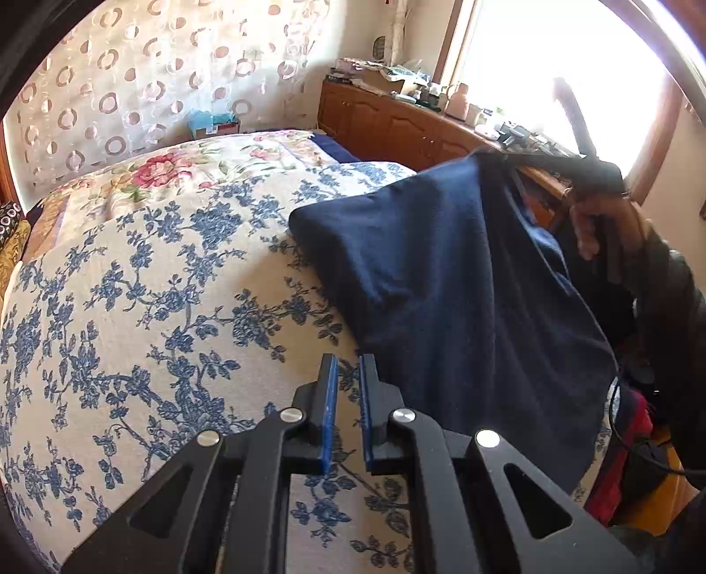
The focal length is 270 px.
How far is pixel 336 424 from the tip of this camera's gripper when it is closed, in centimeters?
4.0

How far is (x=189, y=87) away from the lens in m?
1.114

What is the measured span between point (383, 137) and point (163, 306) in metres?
1.626

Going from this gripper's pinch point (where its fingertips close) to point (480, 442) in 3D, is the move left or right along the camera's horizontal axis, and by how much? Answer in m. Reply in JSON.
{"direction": "right", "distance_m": 0.036}

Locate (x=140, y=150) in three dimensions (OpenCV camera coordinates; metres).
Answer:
(-1.372, -0.936, 1.191)

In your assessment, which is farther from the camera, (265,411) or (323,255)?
(323,255)

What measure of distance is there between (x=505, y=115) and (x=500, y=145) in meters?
0.343

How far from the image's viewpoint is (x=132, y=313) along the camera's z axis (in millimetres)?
150

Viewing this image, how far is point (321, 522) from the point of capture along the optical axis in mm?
101

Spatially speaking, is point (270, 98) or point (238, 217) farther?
point (270, 98)

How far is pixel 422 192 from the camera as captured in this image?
21.6 cm

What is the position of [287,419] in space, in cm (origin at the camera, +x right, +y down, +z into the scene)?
(-1.9, 3.8, 7.4)

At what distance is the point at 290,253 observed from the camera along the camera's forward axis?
217mm

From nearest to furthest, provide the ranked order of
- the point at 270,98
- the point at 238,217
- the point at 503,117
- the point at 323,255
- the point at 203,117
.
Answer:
the point at 323,255 → the point at 238,217 → the point at 503,117 → the point at 203,117 → the point at 270,98

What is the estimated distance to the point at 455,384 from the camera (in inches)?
5.63

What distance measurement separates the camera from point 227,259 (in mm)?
199

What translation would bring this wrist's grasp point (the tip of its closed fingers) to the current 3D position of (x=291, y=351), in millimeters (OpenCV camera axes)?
(-37, 1, 32)

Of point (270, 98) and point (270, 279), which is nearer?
point (270, 279)

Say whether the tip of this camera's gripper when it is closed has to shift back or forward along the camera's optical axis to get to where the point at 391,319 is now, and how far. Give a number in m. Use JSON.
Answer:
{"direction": "forward", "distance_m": 0.028}

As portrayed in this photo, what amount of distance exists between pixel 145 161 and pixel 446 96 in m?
1.624

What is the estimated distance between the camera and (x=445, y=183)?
0.217 meters

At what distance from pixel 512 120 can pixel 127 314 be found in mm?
1746

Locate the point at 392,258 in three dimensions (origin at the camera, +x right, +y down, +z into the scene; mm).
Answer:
(28, -24, 184)

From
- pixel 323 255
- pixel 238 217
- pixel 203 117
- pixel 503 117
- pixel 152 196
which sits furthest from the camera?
pixel 203 117

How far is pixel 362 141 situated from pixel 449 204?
166.4 cm

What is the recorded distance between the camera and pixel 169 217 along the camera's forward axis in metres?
0.219

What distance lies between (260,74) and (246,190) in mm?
1785
